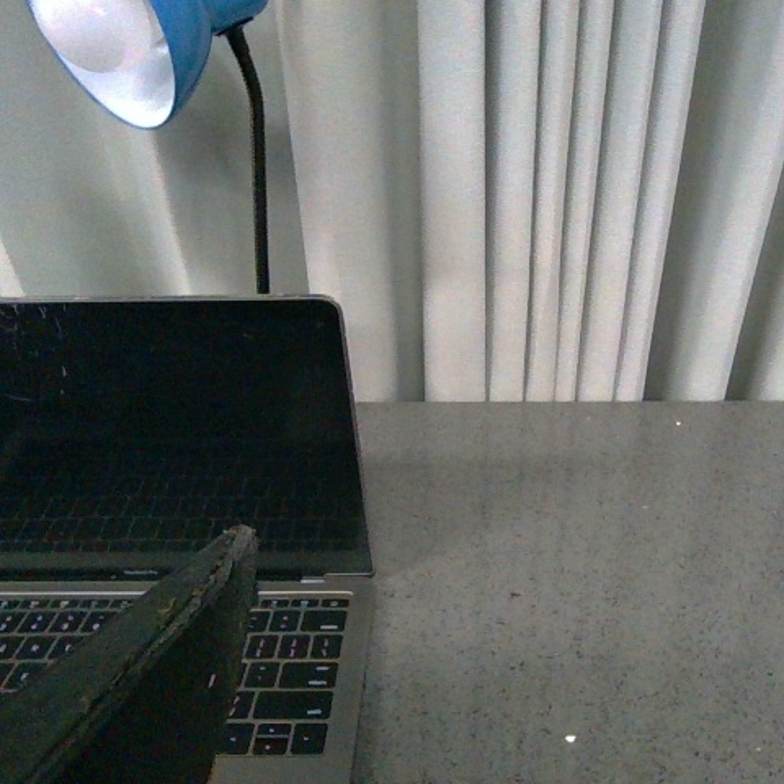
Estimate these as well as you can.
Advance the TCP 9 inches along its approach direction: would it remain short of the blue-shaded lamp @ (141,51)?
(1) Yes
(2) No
(1) Yes
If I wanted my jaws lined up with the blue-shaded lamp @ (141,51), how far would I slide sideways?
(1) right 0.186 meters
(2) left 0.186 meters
(2) left 0.186 meters
